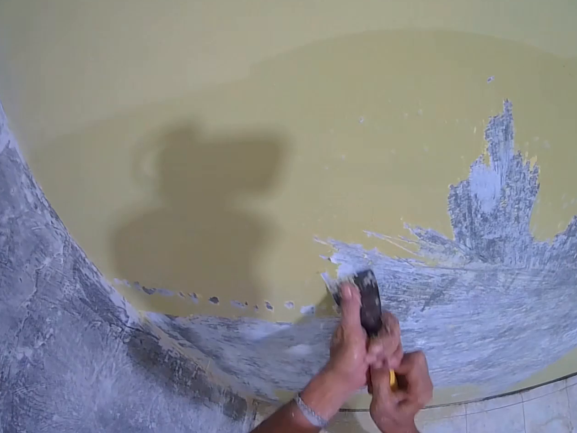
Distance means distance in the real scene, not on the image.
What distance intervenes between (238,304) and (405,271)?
0.854ft

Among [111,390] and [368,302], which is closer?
[368,302]

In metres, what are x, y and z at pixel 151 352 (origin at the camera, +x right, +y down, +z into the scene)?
(-0.361, 0.342, 0.599)

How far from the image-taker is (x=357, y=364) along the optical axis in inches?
11.66

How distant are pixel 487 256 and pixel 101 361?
693mm

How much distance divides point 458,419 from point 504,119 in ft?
5.482

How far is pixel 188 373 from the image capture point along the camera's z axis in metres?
0.744

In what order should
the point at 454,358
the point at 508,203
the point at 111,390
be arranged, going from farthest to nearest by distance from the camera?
the point at 454,358
the point at 111,390
the point at 508,203

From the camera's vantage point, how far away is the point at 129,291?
0.496 m

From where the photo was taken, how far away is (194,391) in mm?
759

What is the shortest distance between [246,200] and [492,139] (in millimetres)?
230

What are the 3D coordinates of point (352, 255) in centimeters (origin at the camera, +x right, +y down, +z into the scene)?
(7.0, 4.2, 30.0)

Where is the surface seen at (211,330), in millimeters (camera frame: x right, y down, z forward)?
(-167, 237, 544)

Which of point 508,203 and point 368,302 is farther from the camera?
point 368,302

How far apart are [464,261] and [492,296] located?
122 millimetres

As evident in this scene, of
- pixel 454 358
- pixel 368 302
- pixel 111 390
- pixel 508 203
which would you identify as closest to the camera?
pixel 508 203

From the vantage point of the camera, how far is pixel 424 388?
0.866 ft

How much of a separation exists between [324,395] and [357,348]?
8.5 centimetres

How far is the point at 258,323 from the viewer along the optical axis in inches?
18.63

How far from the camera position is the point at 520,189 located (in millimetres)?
199

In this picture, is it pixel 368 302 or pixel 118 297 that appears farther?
pixel 118 297

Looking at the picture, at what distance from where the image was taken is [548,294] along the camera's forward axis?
1.017 ft

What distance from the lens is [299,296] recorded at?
0.383m
